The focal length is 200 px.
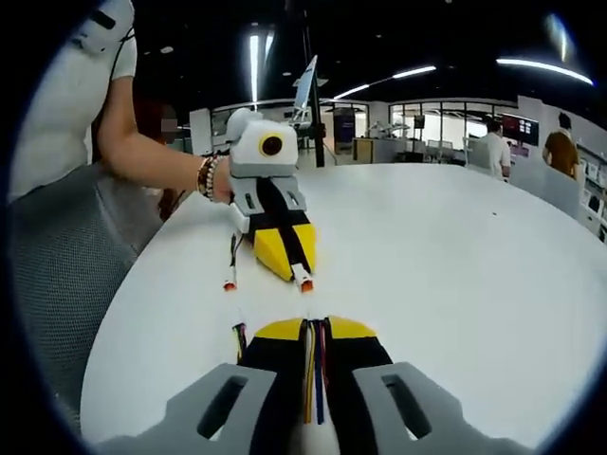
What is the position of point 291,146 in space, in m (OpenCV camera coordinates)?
(-0.022, -0.097, 0.215)

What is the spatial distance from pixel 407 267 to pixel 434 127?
629.6 centimetres

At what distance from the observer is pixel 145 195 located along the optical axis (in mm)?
284

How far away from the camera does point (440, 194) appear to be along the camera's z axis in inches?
14.47

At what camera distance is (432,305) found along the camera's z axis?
0.418 ft

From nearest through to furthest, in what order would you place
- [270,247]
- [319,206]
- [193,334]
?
[193,334] → [270,247] → [319,206]

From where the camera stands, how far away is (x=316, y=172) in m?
0.588

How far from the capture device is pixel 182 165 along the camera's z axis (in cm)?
24.5

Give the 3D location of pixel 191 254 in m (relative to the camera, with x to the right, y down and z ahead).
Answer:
(-0.146, 0.029, 0.212)

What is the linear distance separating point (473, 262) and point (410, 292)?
0.099 meters

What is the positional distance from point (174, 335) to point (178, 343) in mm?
10

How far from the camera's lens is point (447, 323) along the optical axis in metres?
0.109

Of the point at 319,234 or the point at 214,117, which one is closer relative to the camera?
the point at 319,234

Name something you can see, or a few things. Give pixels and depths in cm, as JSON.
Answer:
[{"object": "orange-tipped connector", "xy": [303, 282], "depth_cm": 16.1}]

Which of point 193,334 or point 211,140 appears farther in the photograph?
point 211,140

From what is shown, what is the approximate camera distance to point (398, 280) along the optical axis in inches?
6.26

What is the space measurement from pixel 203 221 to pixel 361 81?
19.667ft

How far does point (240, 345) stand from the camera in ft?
0.363
